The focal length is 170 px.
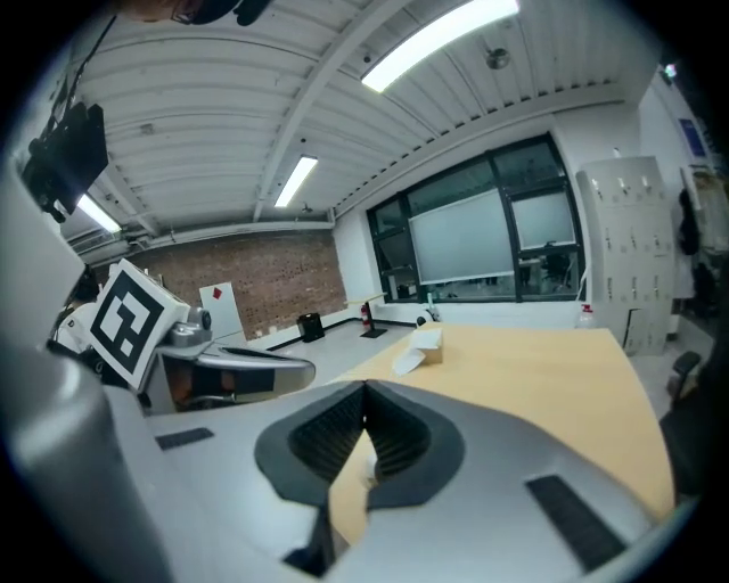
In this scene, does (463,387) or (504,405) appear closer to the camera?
(504,405)

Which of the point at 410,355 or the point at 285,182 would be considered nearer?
the point at 410,355

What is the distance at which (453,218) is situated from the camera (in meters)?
2.369

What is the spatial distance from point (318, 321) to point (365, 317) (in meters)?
1.003

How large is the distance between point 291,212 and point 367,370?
3710 mm

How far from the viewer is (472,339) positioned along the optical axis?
0.706 meters

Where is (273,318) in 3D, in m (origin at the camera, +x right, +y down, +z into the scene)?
(-1.888, 0.474, 3.242)

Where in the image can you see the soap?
[370,471]

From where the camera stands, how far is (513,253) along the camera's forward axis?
1.842 m

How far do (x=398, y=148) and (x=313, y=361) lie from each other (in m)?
3.413

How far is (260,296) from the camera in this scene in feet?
10.096

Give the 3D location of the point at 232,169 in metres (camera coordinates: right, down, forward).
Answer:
(-1.671, -1.581, 1.534)

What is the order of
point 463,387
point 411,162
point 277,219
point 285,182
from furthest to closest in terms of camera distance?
point 277,219 > point 411,162 > point 285,182 > point 463,387

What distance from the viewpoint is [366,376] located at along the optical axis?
628 millimetres

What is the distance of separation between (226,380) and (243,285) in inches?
141.04

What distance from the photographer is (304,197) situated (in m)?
2.889

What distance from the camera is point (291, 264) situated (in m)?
3.502

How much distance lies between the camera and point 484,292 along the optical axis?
2.352 meters
